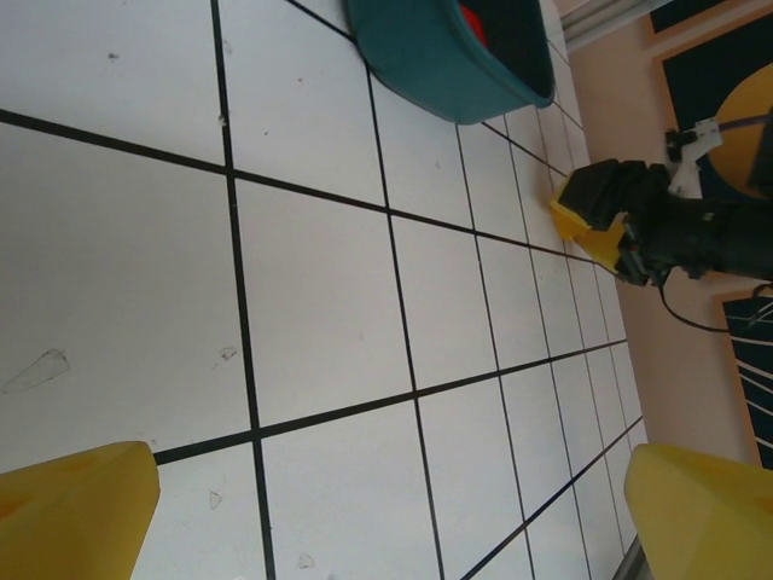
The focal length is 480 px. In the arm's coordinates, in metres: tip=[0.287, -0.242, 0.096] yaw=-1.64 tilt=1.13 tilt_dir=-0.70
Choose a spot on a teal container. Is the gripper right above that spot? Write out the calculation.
Teal container: at (419, 45)
Where the gripper would land: (165, 467)
Gap right in the image: about 0.078 m
Gap up in the image: about 0.208 m
Image right, in the arm's axes = (cos(yaw), sin(yaw)) = (cos(-1.64), sin(-1.64)) = (-0.069, -0.998)
Image up, in the arm's axes = (-sin(yaw), cos(yaw)) = (0.998, -0.069)
Move = gap right * image right + gap up * image up = 0.078 * (-0.069, -0.998) + 0.208 * (0.998, -0.069) = (0.202, -0.092) m
Target = tip + move = (0.287, -0.242) + (0.202, -0.092) = (0.489, -0.334) m
Distance to move = sqrt(0.202^2 + (-0.092)^2) = 0.222 m
Lined up (within 0.02 m)? 0.222 >= 0.02, so no
